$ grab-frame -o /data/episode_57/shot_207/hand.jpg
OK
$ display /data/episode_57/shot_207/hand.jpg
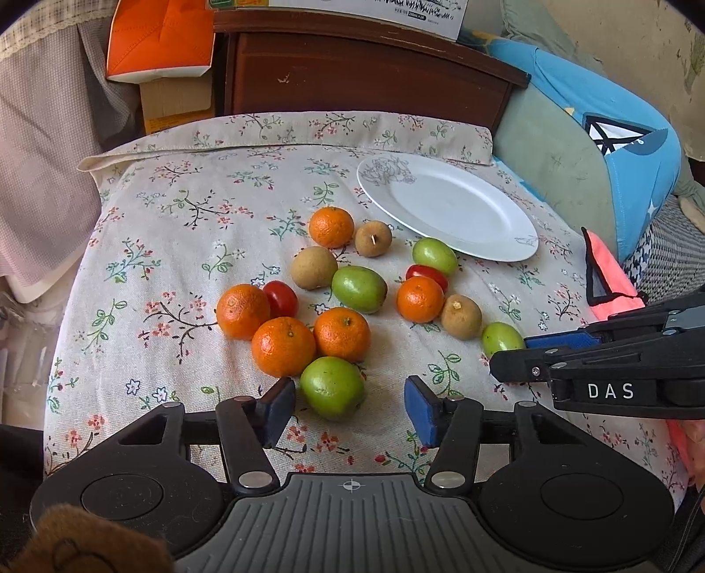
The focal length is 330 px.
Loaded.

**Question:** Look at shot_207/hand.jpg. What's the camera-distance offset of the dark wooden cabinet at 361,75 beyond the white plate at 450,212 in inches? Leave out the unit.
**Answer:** 1.9

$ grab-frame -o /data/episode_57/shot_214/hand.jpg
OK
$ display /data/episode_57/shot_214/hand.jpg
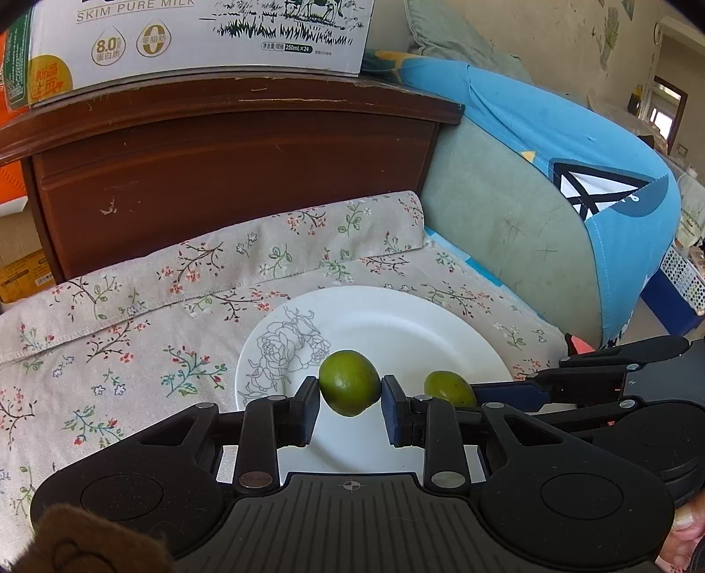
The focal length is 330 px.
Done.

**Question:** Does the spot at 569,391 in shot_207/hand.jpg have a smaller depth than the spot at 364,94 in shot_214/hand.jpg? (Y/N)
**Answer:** Y

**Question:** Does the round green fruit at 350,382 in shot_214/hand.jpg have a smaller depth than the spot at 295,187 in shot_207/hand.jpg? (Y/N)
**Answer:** Y

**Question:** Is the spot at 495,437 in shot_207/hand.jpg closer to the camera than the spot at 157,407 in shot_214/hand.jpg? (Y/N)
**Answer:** Y

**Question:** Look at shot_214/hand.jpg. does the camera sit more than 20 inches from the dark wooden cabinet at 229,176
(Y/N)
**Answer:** N

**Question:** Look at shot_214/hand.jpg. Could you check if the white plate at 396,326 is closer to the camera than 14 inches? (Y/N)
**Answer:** Y

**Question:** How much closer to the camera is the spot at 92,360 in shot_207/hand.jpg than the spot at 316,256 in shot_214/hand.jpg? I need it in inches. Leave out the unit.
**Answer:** 6.9

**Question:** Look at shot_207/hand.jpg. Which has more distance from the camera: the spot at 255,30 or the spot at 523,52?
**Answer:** spot at 523,52

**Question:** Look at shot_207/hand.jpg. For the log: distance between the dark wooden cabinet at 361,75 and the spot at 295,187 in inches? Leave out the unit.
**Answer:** 8.5

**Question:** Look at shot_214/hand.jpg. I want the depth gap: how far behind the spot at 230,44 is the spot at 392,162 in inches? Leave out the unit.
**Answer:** 6.1

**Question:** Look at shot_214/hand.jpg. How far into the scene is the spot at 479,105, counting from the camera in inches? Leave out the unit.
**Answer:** 13.0

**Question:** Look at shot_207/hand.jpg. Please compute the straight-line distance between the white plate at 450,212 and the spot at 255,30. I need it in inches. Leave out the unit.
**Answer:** 12.3

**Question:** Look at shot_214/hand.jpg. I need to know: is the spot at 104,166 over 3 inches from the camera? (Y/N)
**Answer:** Y

